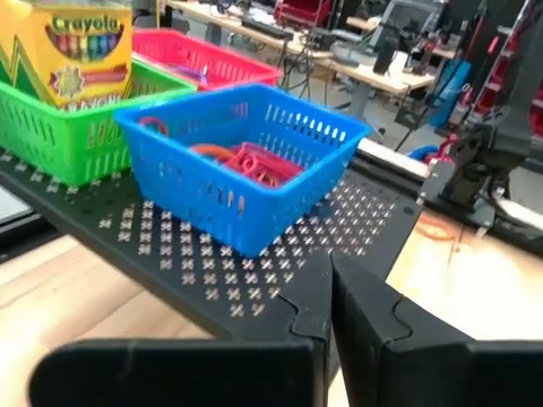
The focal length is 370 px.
Operator: What's nearer the camera in this picture, the stand seen at (195, 262) or the surface at (1, 222)? Use a full sentence.
Robot: Checking the stand seen at (195, 262) against the surface at (1, 222), the one with less depth is the stand seen at (195, 262).
Operator: Taking the surface at (268, 287) as the reference, how far behind it is the surface at (3, 301) in depth? Use a full sentence.
Robot: The range offset of the surface at (3, 301) beyond the surface at (268, 287) is 118 mm.
Operator: For this image, determine the depth of the surface at (414, 65). Use a full sentence.
Robot: The range from the camera to the surface at (414, 65) is 2134 mm.
Operator: Tell which is farther away: the surface at (509, 265) or the surface at (377, 170). Use a full sentence.
Robot: For the surface at (509, 265) versus the surface at (377, 170), the deeper object is the surface at (377, 170).
Operator: How far does the camera sit from the surface at (485, 311)? Use a full sentence.
Robot: Along the camera's viewing axis, the surface at (485, 311) is 420 mm out.
Operator: Tell me how far it is between the surface at (485, 311) and the surface at (3, 301). Use a full sentence.
Robot: Measured point to point, the surface at (485, 311) and the surface at (3, 301) are 494 mm apart.
Operator: How far are the surface at (268, 287) and the stand seen at (195, 262) from each other? Use a full sentence.
Robot: The real-world distance between the surface at (268, 287) and the stand seen at (195, 262) is approximately 43 mm.
